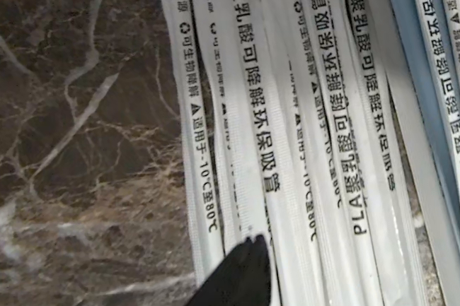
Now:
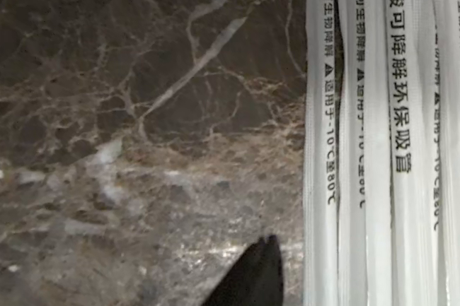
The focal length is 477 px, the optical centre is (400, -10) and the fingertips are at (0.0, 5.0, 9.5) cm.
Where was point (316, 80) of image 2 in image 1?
[186, 119]
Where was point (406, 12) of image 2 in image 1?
[257, 45]
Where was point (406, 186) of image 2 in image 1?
[277, 204]
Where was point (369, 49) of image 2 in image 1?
[228, 84]
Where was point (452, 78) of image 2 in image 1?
[306, 99]
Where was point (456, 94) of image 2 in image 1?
[311, 112]
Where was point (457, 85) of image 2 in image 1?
[311, 104]
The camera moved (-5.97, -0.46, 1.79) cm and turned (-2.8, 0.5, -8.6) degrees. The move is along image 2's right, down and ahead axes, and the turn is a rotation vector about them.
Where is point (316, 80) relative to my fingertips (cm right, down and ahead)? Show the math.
Match in image 1: (186, 119)
Lens distortion: small
With the camera's turn undone = (186, 119) rotated by (2.8, -0.5, 8.6) degrees = (168, 61)
Shift in x = 168 − 316 = -148 px
Pixels from centre = 168 − 400 = -232 px
Depth = (focal length × move right − pixels from centre × move ahead) ÷ shift = (477 × (-5.97) − (-232) × 1.79) ÷ (-148) = (-2847.69 − (-415.28)) ÷ (-148) = -2432.41 ÷ (-148) = 16.4 cm
Right of the camera ≈ -2.9 cm
Down from the camera ≈ 2.9 cm
From the fingertips = (right, down, depth) − fingertips = (-2.9, 2.9, 16.4) − (0.0, 5.0, 9.5) = (-2.9, -2.1, 6.9) cm
If I closed now, would that point be between the fingertips? no
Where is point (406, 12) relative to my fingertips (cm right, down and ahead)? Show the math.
Match in image 1: (257, 45)
Lens distortion: small
With the camera's turn undone = (257, 45) rotated by (2.8, -0.5, 8.6) degrees = (248, -1)
Shift in x = 248 − 406 = -158 px
Pixels from centre = 248 − 400 = -152 px
Depth = (focal length × move right − pixels from centre × move ahead) ÷ shift = (477 × (-5.97) − (-152) × 1.79) ÷ (-158) = (-2847.69 − (-272.08)) ÷ (-158) = -2575.61 ÷ (-158) = 16.3 cm
Right of the camera = (x − centre x) × depth ÷ focal length = (406 − 400) × 16.3 ÷ 477 = 0.2 cm
Down from the camera = (y − centre y) × depth ÷ focal length = (12 − (-10)) × 16.3 ÷ 477 = 0.8 cm
From the fingertips = (right, down, depth) − fingertips = (0.2, 0.8, 16.3) − (0.0, 5.0, 9.5) = (0.2, -4.2, 6.8) cm
If I closed now, would that point be between the fingertips? no
